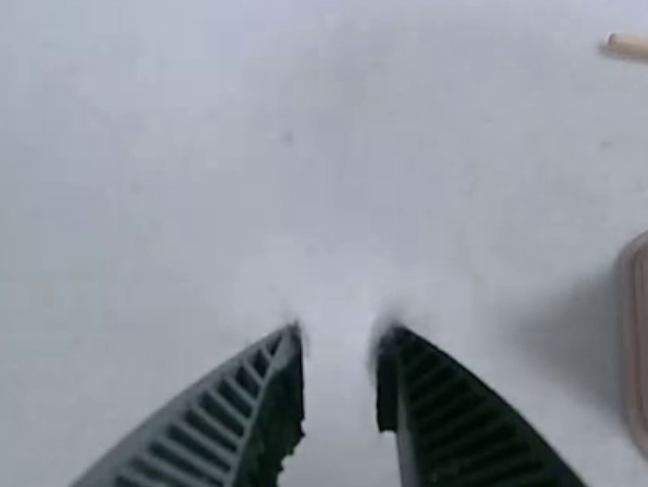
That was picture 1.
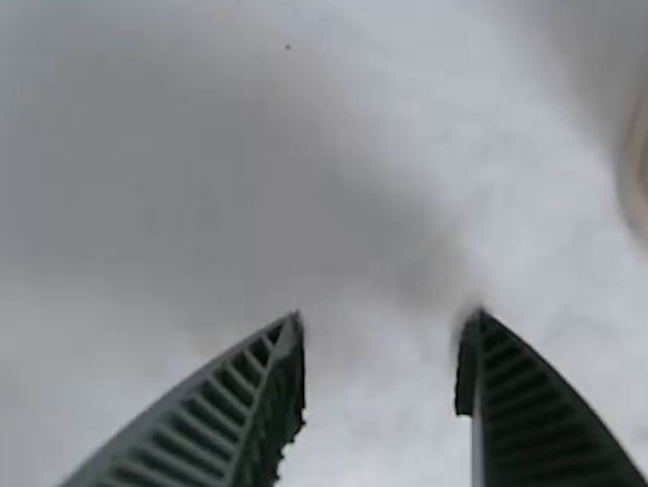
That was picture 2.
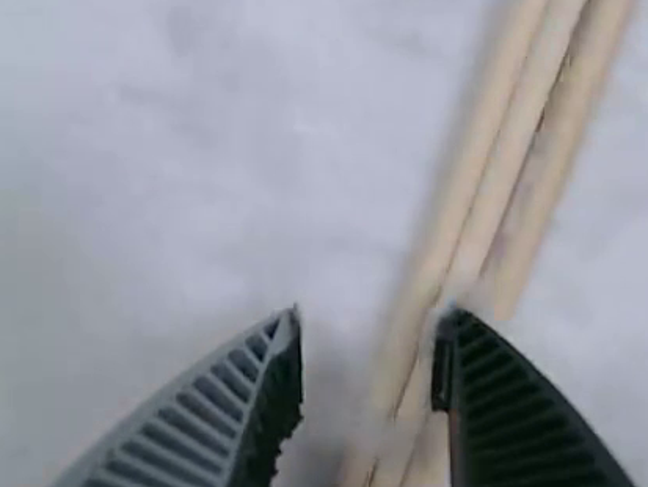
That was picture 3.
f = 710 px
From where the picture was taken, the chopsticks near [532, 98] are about 13 centimeters away.
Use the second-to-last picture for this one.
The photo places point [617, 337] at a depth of 15 centimeters.
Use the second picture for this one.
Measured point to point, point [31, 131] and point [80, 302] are 4 centimeters apart.
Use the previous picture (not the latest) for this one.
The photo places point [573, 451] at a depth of 9 centimeters.
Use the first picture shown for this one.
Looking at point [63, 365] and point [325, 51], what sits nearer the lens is point [63, 365].
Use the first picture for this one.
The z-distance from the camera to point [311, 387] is 20 centimeters.
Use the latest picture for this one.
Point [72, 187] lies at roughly 14 centimeters from the camera.
